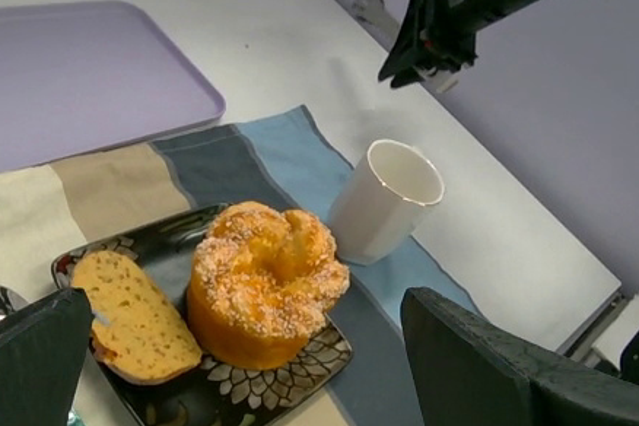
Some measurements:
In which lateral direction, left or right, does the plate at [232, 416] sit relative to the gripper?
left
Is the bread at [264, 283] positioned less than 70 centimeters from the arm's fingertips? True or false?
true
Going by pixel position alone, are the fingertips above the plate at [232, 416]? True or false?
true
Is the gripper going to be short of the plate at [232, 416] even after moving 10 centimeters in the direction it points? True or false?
false
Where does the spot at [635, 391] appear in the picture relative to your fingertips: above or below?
below
